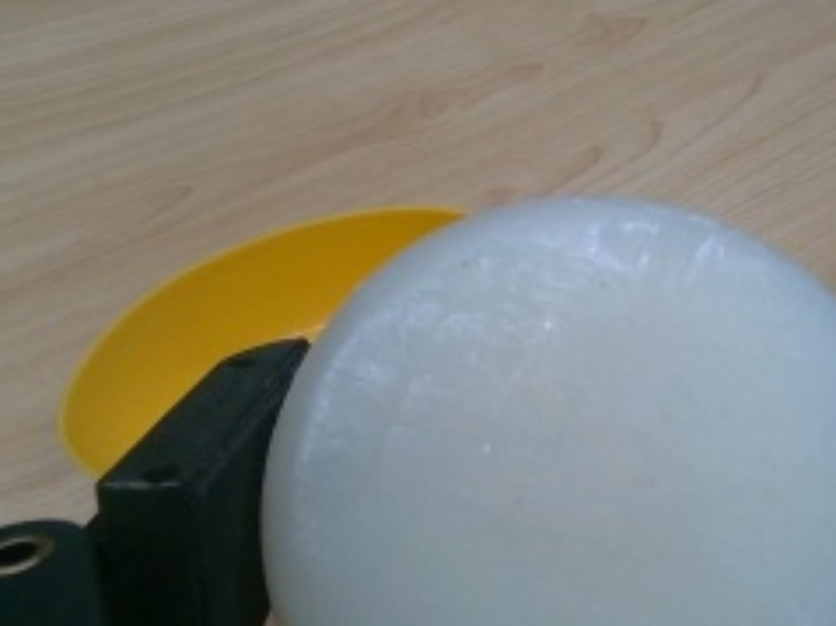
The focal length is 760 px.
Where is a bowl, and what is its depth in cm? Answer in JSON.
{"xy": [229, 309], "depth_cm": 20.4}
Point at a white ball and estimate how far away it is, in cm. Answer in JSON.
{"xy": [596, 487], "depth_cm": 6.9}
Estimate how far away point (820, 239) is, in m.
0.296
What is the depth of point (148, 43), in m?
0.333
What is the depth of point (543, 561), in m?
0.067
